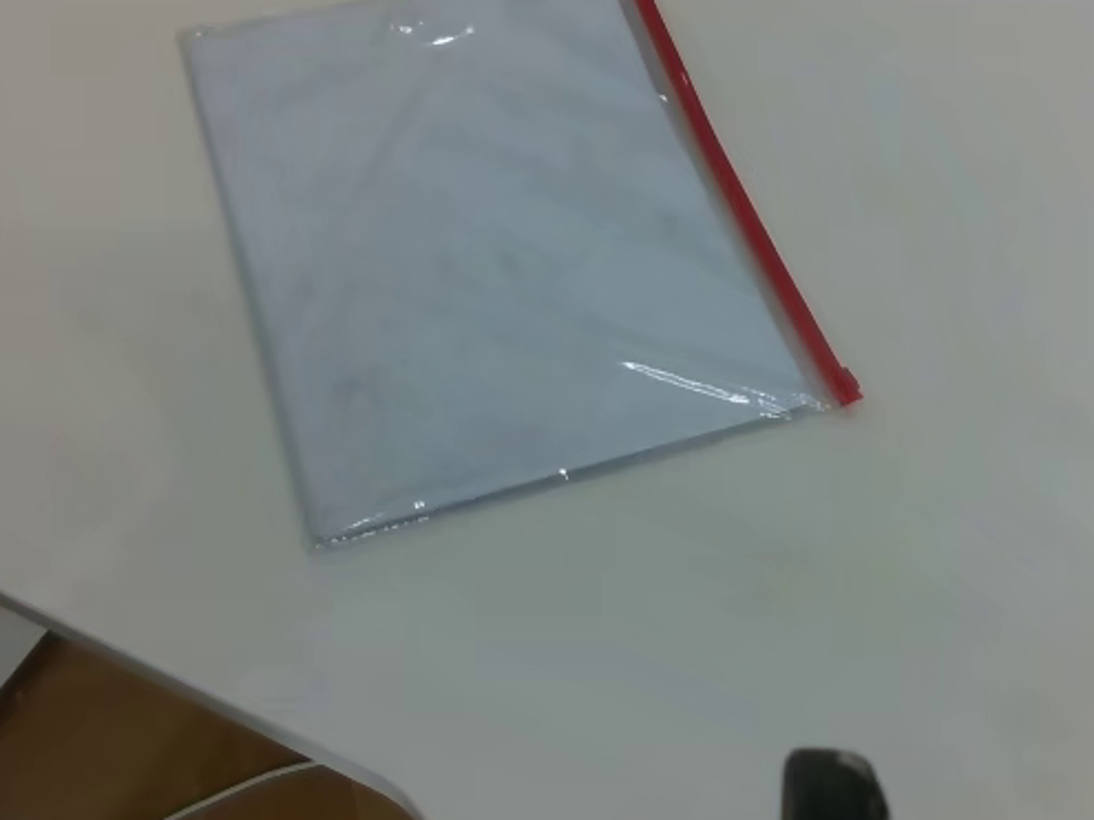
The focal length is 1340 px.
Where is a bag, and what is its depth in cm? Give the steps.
Pixel: (496, 244)
Edge pixels: (246, 290), (728, 159)
Apparent size = √((728 − 246)² + (290 − 159)²) = 499 px
Actual size ≈ 23.1 cm
Distance = focal length × actual size / apparent size = 1340 × 23.1 / 499 = 62.0 cm
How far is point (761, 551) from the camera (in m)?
0.53
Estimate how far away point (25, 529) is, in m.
0.53
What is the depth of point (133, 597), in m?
0.52
